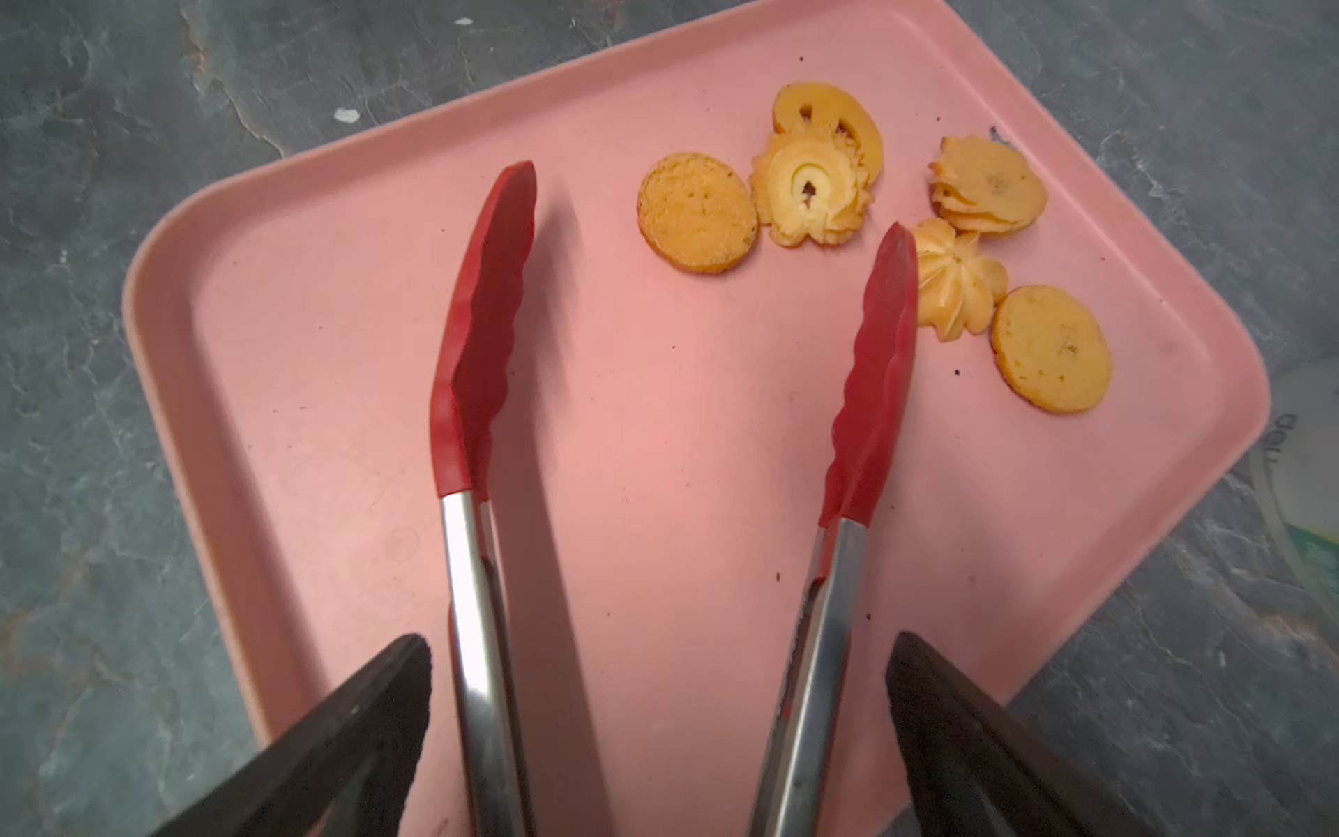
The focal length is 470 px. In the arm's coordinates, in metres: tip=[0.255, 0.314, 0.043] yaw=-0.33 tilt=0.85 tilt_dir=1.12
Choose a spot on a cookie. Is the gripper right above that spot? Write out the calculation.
Cookie: pixel (1053, 356)
Going straight down, the gripper lands at: (647, 659)
Gap right in the image ~ 0.133 m
Gap up in the image ~ 0.086 m
Image right, in the arm's axes = (cos(yaw), sin(yaw)) = (cos(-0.33), sin(-0.33)) = (0.946, -0.324)
Image up, in the arm's axes = (-sin(yaw), cos(yaw)) = (0.324, 0.946)
Move = gap right * image right + gap up * image up = 0.133 * (0.946, -0.324) + 0.086 * (0.324, 0.946) = (0.154, 0.038) m
Target = tip + move = (0.255, 0.314) + (0.154, 0.038) = (0.409, 0.352) m
Distance to move = sqrt(0.154**2 + 0.038**2) = 0.159 m
Lined up (within 0.02 m)? 0.159 >= 0.02, so no
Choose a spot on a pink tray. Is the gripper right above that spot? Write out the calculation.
Pink tray: pixel (662, 428)
Going straight down, the gripper lands at: (647, 659)
Gap right in the image ~ 0.002 m
Gap up in the image ~ 0.058 m
Image right, in the arm's axes = (cos(yaw), sin(yaw)) = (cos(-0.33), sin(-0.33)) = (0.946, -0.324)
Image up, in the arm's axes = (-sin(yaw), cos(yaw)) = (0.324, 0.946)
Move = gap right * image right + gap up * image up = 0.002 * (0.946, -0.324) + 0.058 * (0.324, 0.946) = (0.021, 0.054) m
Target = tip + move = (0.255, 0.314) + (0.021, 0.054) = (0.276, 0.368) m
Distance to move = sqrt(0.021**2 + 0.054**2) = 0.058 m
Lined up (within 0.02 m)? 0.058 >= 0.02, so no
